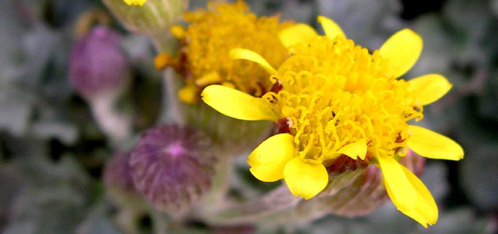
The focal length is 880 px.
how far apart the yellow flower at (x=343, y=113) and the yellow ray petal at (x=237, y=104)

6 millimetres

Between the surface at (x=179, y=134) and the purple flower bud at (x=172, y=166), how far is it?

2 millimetres

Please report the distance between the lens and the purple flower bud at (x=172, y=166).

52 millimetres

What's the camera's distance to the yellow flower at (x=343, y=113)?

46 millimetres

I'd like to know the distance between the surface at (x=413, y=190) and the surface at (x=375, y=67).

8 millimetres

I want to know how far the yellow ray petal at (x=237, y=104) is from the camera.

47 millimetres

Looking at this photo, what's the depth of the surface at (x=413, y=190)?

45 millimetres

